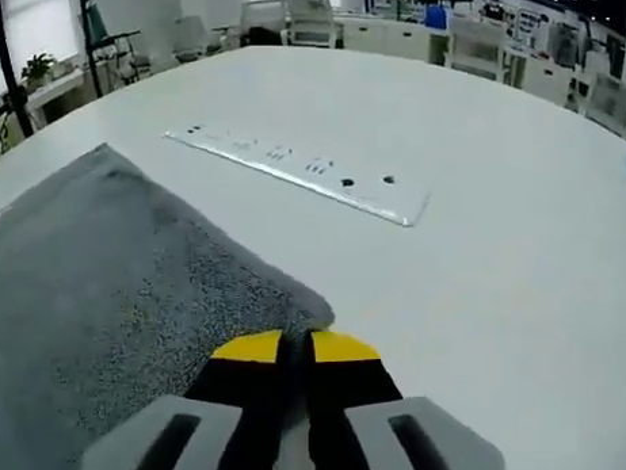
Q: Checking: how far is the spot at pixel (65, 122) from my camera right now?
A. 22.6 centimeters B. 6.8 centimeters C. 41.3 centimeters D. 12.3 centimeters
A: C
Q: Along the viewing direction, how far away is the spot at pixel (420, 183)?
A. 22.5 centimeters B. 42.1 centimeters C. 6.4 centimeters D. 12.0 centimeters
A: A
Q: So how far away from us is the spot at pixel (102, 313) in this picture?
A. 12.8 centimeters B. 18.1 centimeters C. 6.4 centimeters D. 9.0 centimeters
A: A
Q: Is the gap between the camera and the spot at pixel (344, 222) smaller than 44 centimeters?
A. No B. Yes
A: B
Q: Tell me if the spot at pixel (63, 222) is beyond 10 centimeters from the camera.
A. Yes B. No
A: A
